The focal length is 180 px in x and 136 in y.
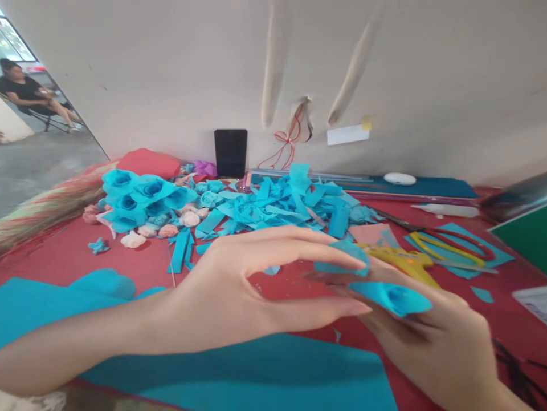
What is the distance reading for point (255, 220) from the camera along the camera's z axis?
0.342 meters

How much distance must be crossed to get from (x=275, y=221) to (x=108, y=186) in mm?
298

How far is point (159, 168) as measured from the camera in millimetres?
353

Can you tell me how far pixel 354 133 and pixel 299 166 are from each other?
14.2 centimetres

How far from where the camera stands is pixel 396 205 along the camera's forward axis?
465mm

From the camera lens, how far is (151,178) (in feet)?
0.885

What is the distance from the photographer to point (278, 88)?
33.5 cm

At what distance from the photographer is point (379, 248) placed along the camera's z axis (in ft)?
1.102

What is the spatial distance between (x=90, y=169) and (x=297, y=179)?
52.4cm

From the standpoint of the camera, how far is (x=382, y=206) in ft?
1.496

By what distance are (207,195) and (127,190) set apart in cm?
13.8

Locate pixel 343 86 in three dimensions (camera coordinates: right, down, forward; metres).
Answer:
(0.116, -0.272, 0.342)

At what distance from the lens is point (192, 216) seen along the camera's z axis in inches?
12.46

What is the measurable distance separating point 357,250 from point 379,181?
47.8 cm

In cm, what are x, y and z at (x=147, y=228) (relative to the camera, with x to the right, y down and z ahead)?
(-22.7, 5.6, 28.6)

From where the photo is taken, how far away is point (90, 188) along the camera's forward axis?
1.096 ft

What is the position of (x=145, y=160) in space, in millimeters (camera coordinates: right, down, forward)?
(-279, -134, 346)

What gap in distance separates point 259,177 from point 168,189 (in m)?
0.236
